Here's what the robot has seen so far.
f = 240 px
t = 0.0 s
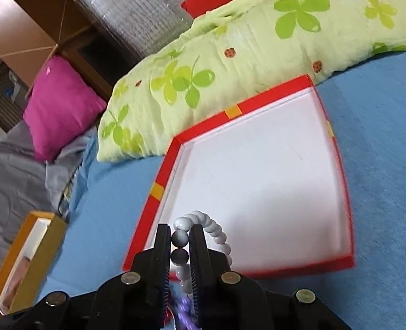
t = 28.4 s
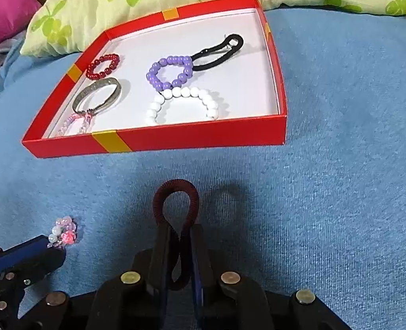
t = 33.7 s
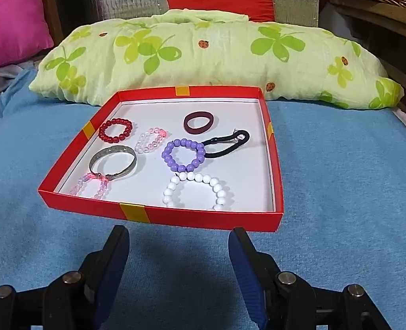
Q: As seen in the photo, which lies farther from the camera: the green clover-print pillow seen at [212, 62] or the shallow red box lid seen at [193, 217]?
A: The green clover-print pillow
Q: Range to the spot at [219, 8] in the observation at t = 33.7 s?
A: 77.3 cm
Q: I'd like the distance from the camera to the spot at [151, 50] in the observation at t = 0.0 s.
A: 101.2 cm
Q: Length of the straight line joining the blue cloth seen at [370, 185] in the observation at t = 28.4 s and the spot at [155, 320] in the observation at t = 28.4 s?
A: 15.3 cm
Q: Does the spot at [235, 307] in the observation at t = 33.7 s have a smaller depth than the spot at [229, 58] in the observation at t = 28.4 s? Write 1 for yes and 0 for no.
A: 1
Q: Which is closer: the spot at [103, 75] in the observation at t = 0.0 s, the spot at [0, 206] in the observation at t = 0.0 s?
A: The spot at [0, 206] in the observation at t = 0.0 s
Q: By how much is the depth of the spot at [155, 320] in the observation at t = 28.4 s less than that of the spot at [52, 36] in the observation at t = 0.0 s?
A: 72.0 cm
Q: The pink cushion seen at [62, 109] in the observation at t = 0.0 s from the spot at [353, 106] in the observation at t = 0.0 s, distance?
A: 91.2 cm
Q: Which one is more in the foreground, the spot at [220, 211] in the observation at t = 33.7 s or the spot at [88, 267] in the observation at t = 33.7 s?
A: The spot at [88, 267] in the observation at t = 33.7 s
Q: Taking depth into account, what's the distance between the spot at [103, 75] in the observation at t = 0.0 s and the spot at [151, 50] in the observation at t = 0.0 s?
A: 24.7 cm
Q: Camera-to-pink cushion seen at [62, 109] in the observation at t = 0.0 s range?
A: 79.8 cm
